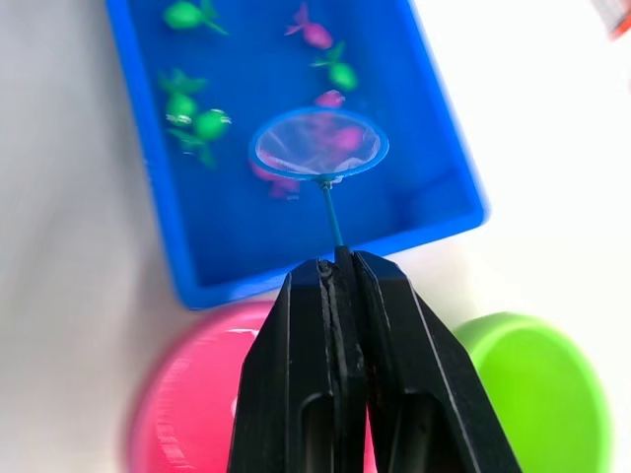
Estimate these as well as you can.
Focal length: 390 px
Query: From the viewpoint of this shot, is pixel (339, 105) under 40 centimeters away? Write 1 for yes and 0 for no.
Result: 1
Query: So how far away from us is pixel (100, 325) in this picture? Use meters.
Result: It's about 0.209 meters away.
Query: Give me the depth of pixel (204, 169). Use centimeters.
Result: I'd estimate 23.9 centimeters.
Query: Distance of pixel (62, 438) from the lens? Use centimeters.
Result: Estimated at 19.1 centimeters.
